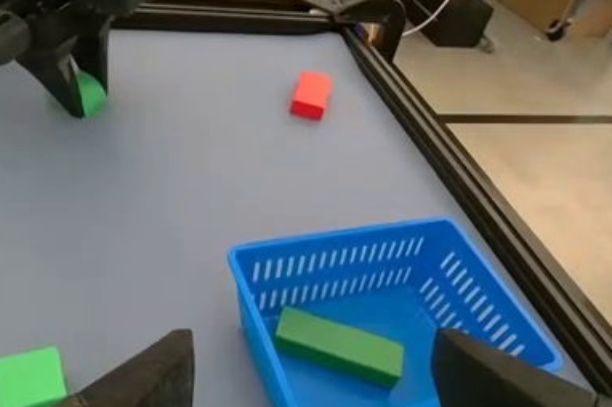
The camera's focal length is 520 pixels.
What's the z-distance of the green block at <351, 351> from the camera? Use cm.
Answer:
29 cm.
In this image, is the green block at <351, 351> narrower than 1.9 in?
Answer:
Yes.
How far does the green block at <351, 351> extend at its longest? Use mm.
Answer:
74 mm.
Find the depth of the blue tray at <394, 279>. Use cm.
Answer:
34 cm.
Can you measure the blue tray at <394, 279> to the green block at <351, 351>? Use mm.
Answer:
71 mm.
